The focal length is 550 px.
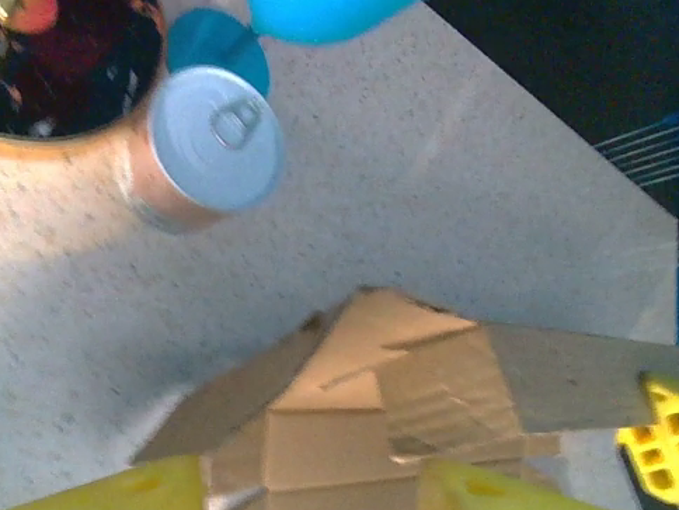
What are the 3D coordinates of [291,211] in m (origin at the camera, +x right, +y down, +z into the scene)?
(-0.034, -0.029, 0.376)

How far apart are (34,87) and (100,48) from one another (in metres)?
0.043

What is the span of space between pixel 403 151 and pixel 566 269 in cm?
24.9

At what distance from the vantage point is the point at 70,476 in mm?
262

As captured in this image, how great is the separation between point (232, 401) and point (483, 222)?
1.181 ft

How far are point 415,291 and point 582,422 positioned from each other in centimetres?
21.6

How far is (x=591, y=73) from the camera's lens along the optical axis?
55.8 cm

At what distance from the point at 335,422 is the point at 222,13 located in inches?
11.02

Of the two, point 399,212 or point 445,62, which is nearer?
point 399,212

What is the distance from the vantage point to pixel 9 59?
25.8 centimetres

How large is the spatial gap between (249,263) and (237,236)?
1.8 cm

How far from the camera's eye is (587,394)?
0.807 ft

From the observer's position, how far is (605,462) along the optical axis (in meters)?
0.581

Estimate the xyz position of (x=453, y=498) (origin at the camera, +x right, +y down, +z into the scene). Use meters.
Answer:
(0.015, 0.033, 0.073)

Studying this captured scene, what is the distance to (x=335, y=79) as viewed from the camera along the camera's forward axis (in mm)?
422

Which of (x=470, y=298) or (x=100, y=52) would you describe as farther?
(x=470, y=298)

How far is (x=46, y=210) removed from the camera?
0.277 m

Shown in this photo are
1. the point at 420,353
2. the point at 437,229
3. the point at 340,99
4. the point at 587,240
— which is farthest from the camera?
the point at 587,240

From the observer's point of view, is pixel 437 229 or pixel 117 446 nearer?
pixel 117 446

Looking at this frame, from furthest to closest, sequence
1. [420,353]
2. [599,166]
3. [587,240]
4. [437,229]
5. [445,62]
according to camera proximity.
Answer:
1. [599,166]
2. [587,240]
3. [445,62]
4. [437,229]
5. [420,353]

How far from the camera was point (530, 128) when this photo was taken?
587mm

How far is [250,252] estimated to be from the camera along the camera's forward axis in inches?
13.79

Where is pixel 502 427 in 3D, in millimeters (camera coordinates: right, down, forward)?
(61, 65, 205)
